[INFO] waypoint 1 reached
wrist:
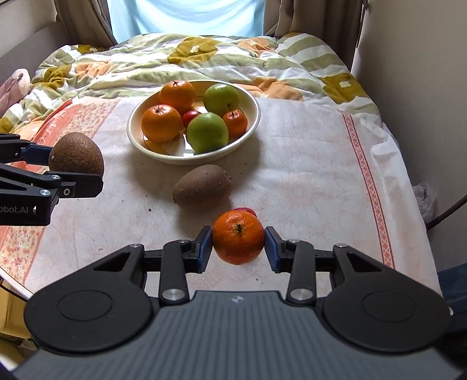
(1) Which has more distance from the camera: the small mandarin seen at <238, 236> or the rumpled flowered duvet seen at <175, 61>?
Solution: My answer is the rumpled flowered duvet.
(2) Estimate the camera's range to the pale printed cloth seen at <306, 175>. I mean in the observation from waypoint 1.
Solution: Approximately 28 centimetres.
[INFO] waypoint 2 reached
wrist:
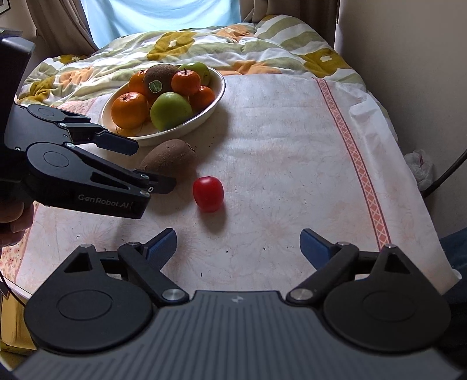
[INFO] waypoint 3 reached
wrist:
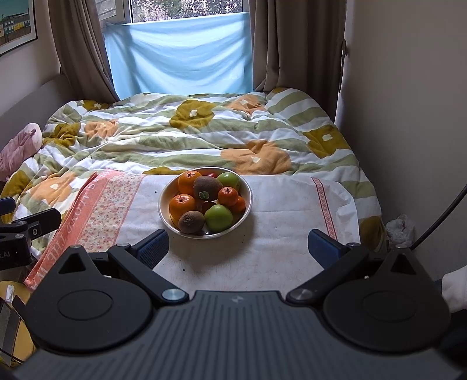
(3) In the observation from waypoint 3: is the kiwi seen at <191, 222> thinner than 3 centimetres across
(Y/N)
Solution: N
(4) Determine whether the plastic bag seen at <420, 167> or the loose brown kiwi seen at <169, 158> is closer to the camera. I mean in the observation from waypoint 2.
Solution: The loose brown kiwi is nearer.
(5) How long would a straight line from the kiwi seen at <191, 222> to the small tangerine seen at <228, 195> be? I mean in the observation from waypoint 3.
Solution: 9 centimetres
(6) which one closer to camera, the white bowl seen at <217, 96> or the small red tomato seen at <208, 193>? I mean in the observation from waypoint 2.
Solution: The small red tomato, I think.
